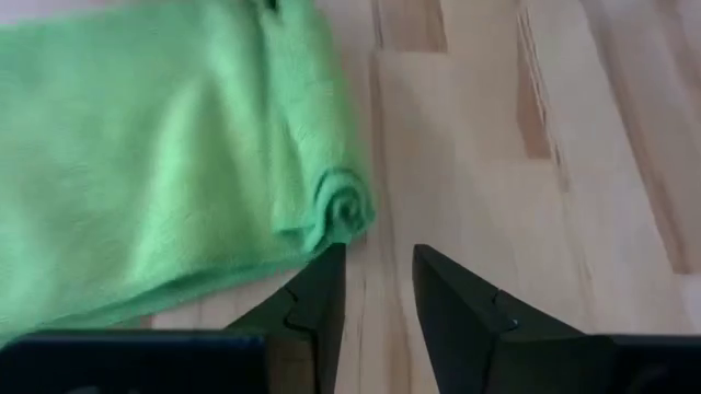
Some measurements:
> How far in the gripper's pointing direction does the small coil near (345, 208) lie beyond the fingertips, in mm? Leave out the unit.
26
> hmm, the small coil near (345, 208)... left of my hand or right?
left
